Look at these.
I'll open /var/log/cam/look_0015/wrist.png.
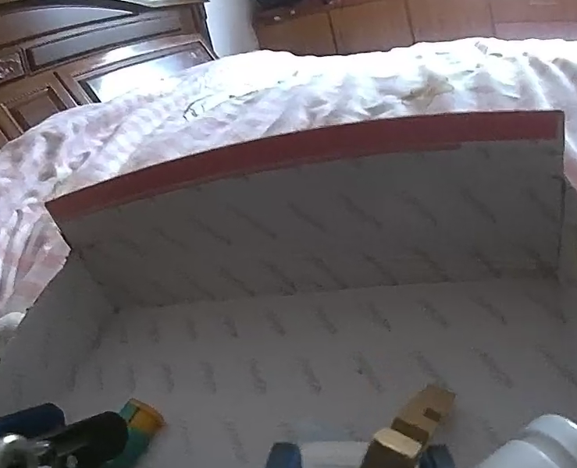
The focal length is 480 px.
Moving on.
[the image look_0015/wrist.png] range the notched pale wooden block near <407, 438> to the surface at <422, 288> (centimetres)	12
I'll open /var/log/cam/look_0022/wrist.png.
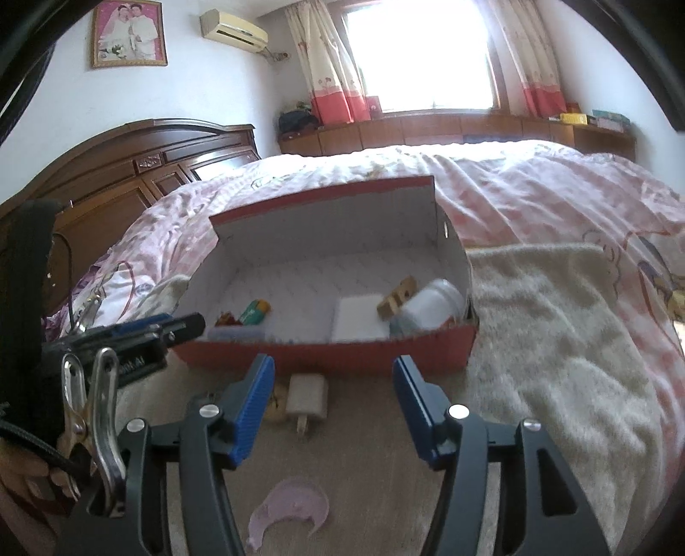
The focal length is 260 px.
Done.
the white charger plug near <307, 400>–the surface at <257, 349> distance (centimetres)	5
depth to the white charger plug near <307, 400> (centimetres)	17
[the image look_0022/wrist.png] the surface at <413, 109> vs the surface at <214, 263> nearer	surface at <214, 263>
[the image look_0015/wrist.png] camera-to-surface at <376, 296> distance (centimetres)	23
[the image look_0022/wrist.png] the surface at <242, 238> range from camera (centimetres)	32
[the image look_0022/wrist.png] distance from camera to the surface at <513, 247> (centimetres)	24
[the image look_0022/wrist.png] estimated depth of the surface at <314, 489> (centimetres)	14
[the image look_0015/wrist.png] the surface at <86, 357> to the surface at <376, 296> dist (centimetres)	18
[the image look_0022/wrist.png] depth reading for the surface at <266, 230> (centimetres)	31
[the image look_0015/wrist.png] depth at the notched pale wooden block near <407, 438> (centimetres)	12
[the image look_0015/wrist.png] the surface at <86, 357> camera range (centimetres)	28
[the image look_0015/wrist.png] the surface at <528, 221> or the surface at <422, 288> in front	surface at <528, 221>
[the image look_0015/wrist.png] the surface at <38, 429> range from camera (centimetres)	19
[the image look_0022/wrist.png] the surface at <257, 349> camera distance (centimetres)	18
